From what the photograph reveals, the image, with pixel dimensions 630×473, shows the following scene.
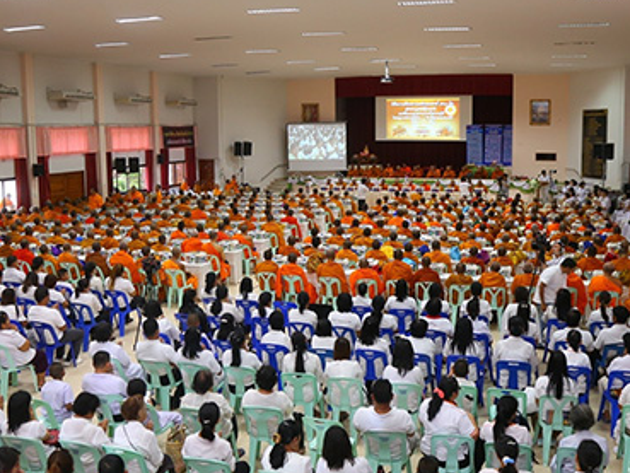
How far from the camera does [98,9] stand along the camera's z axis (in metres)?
12.1

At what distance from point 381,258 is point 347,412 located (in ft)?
16.7

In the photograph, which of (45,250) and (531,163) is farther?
(531,163)

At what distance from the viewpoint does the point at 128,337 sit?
34.0 ft

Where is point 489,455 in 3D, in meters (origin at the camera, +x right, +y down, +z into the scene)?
(1.31, 1.64, 5.18)

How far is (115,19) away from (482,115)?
2279 centimetres

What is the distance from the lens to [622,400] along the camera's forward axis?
5.89 meters

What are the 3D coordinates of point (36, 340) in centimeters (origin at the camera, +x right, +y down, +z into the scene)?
(-346, 129, 865)

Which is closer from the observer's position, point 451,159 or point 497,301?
point 497,301

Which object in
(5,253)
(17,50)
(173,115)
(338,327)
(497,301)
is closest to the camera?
(338,327)

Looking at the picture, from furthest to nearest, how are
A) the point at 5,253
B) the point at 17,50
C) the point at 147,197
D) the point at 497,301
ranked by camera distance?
the point at 147,197 > the point at 17,50 > the point at 5,253 > the point at 497,301

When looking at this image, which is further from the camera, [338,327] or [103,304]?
[103,304]

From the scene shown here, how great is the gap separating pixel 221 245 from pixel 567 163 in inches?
861

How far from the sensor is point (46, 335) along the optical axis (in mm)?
8649

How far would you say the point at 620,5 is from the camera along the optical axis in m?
12.1

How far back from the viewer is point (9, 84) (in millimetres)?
19176

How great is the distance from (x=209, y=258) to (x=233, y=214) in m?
5.19

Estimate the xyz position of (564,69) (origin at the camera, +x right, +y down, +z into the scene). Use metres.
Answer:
(10.32, -6.92, 27.75)

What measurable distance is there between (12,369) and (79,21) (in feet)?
26.9

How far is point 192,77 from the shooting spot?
2952 cm

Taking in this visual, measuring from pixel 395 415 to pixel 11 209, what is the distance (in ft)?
56.9

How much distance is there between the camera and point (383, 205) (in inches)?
739

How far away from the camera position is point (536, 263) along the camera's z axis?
1133cm
